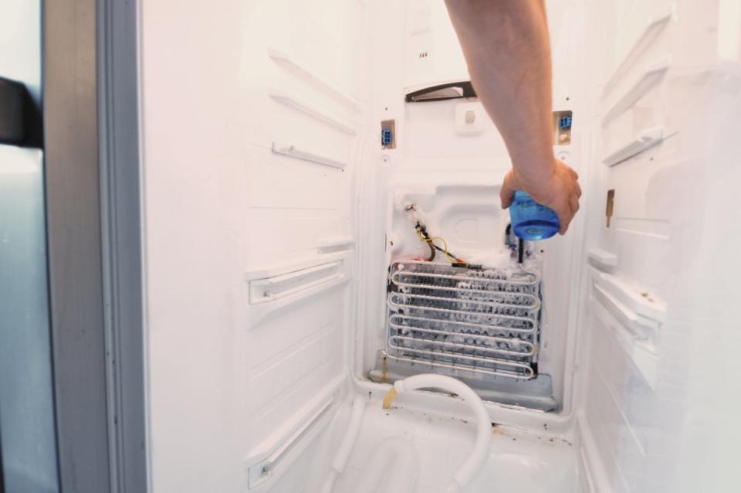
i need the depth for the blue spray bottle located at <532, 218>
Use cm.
52.6
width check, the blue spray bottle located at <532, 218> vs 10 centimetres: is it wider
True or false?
false
